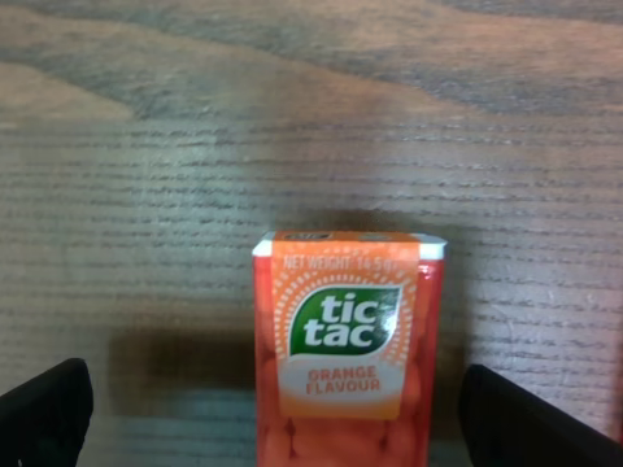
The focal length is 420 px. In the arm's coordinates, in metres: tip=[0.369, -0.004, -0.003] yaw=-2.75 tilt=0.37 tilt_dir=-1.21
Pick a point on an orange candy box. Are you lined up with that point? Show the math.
Orange candy box: pixel (347, 343)
Going straight down, the gripper lands at: (267, 390)
Gap right in the picture ~ 0.017 m
Gap up in the picture ~ 0.017 m
Picture right, in the arm's axes = (cos(yaw), sin(yaw)) = (cos(-2.75), sin(-2.75)) = (-0.924, -0.382)
Picture up, in the arm's axes = (-sin(yaw), cos(yaw)) = (0.382, -0.924)
Move = gap right * picture right + gap up * picture up = 0.017 * (-0.924, -0.382) + 0.017 * (0.382, -0.924) = (-0.009, -0.022) m
Goal = tip + move = (0.369, -0.004) + (-0.009, -0.022) = (0.360, -0.026) m
Distance to move = sqrt((-0.009)**2 + (-0.022)**2) = 0.024 m
Lined up (within 0.02 m)? 0.024 >= 0.02, so no
